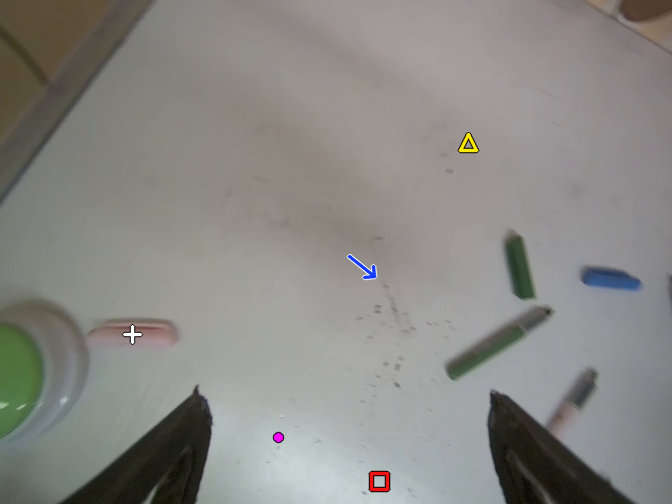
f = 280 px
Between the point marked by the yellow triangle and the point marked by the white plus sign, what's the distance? Around 14 inches.
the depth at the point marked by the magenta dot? 9 inches.
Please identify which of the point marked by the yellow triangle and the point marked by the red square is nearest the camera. The point marked by the red square is closer.
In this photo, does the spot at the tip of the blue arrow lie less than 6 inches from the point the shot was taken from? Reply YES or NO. NO
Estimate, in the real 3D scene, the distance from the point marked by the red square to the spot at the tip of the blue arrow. I get 6 inches.
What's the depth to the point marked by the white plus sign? I'd say 9 inches.
